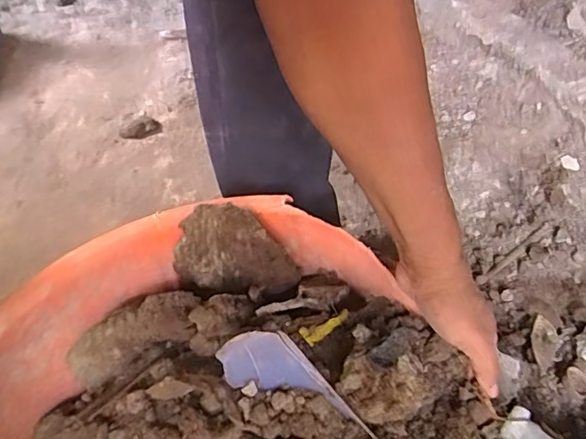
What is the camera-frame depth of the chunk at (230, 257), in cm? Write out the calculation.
Opposite edges: (174, 267), (298, 267)
True span parallel to the image plane: about 12.0 cm
Span in pixels = 298 - 174 = 124 px
Focal length: about 520 px
Depth = focal length * true span / span in pixels = 520 * 12.0 / 124 = 50.3 cm
